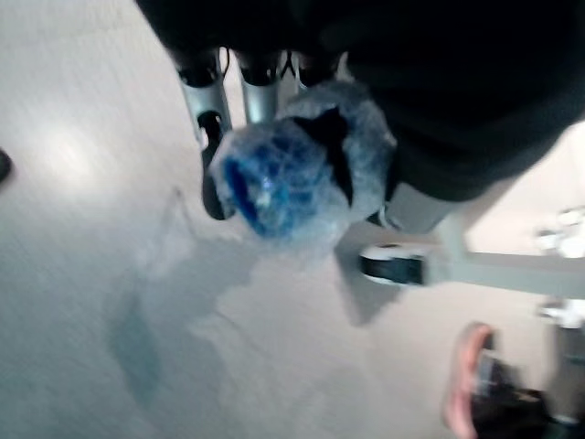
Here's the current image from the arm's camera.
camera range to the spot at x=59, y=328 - 349 millimetres.
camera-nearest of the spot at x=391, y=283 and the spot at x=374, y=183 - The spot at x=374, y=183.
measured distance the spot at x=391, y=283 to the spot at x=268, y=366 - 273 millimetres.
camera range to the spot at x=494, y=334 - 834 millimetres.
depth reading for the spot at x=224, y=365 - 439 millimetres.
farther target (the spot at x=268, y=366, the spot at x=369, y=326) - The spot at x=369, y=326.
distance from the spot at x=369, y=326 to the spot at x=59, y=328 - 510 millimetres.
